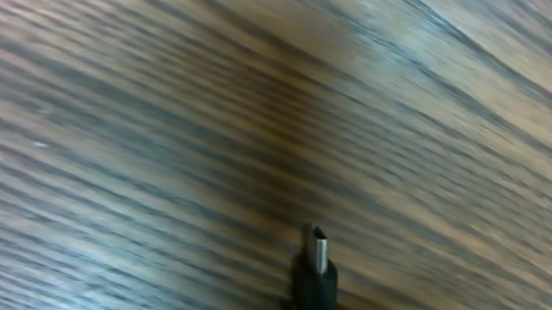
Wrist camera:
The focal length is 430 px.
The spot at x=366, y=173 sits 9.0 centimetres from the camera.
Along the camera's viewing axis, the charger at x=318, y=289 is 9.0 centimetres out.
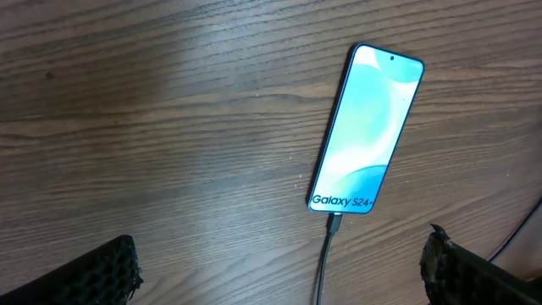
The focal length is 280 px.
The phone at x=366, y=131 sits 25.3 centimetres from the camera.
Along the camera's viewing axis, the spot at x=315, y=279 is 31.7 centimetres out.
